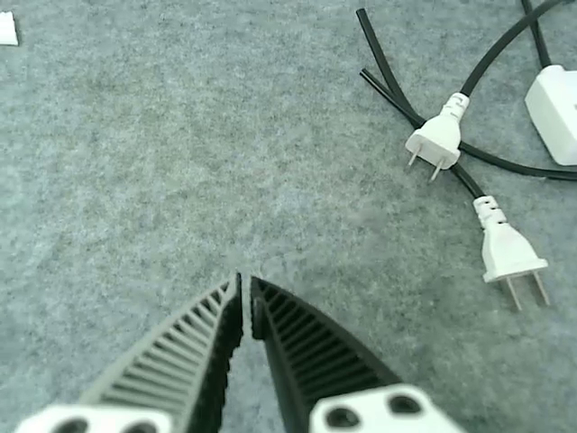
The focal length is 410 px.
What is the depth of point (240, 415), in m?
0.17
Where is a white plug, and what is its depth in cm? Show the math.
Position in the image: (435, 140)
Endpoints: (428, 121), (459, 153)
Span in the image = sqrt((459 - 428)**2 + (153 - 121)**2) = 45 px
Real span ~ 2.2 cm
Depth = focal length * real span / span in the image = 410 * 2.2 / 45 = 20.0 cm
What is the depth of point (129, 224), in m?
0.20
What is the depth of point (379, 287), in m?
0.18
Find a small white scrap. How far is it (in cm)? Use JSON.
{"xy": [9, 38], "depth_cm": 25.3}
